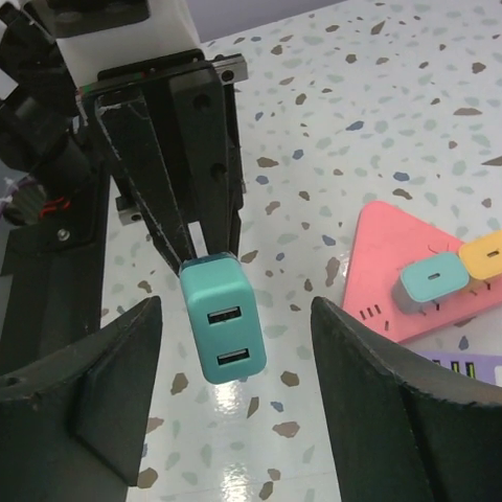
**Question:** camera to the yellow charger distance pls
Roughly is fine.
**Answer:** Approx. 0.28 metres.

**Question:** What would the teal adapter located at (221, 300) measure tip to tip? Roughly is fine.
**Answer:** Approx. 0.05 metres.

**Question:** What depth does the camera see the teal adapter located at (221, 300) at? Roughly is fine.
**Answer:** Approx. 0.15 metres.

